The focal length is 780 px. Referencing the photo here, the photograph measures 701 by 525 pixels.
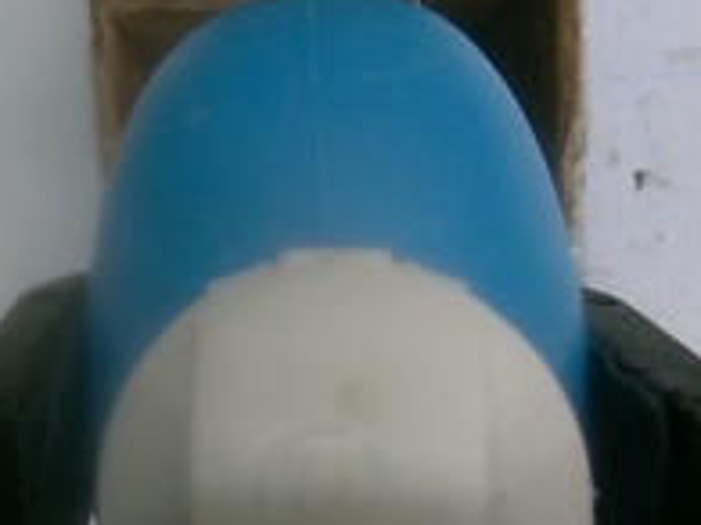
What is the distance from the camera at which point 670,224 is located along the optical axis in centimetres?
33.5

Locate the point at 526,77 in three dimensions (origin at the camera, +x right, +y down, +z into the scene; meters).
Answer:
(0.038, -0.041, 0.183)

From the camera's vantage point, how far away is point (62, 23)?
0.325 metres

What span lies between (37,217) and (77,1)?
0.306 ft

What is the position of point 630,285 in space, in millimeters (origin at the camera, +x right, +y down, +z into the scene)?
(111, 10, 335)

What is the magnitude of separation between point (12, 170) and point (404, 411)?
309mm

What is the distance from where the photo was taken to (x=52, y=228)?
326 millimetres

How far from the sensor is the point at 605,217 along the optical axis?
1.096 feet

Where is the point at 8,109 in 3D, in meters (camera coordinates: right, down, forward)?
(-0.148, -0.067, 0.325)

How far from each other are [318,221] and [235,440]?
0.023 m

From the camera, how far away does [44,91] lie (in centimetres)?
32.5

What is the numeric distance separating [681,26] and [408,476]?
1.053 ft

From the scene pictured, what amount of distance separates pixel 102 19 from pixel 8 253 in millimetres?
198

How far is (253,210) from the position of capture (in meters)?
0.074

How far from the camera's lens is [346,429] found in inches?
2.34

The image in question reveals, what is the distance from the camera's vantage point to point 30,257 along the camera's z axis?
0.326m

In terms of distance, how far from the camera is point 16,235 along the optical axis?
0.326 meters
